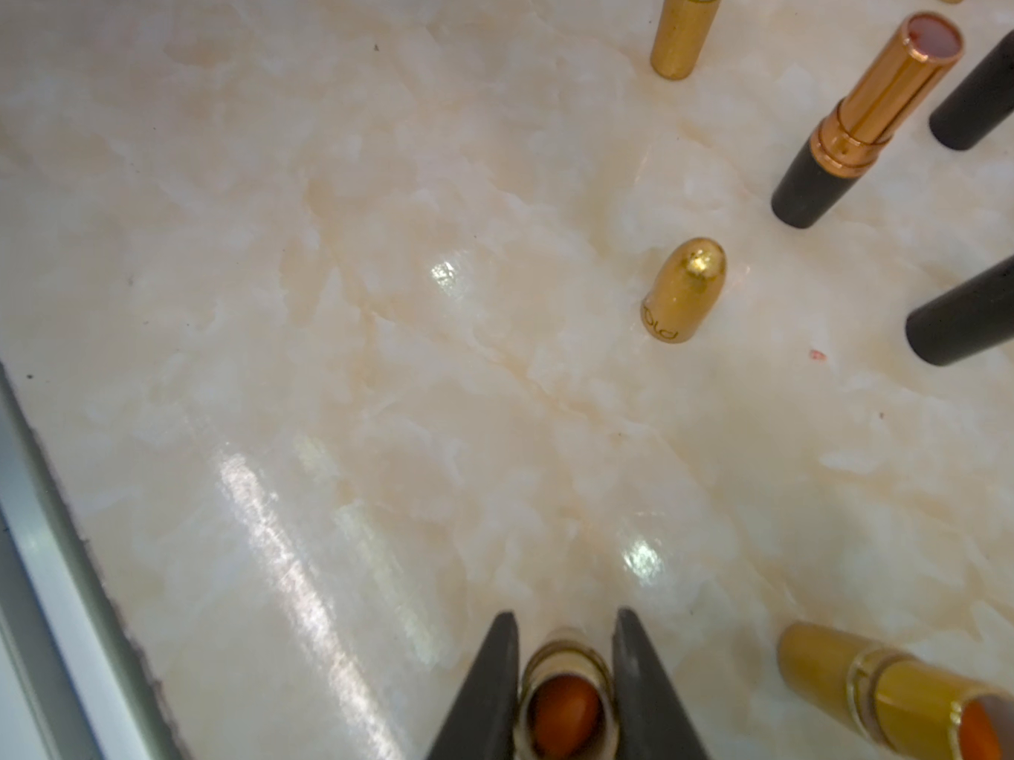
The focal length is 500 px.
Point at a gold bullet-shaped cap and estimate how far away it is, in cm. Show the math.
Location: (687, 285)
Edge pixels: (658, 273), (712, 305)
Size in pixels = √((712 - 658)² + (305 - 273)²) = 63 px
True size ≈ 1.7 cm
Distance from the camera = focal length × true size / size in pixels = 500 × 1.7 / 63 = 13.5 cm
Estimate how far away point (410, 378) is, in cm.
15.4
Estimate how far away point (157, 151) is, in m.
0.172
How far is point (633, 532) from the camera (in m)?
0.145
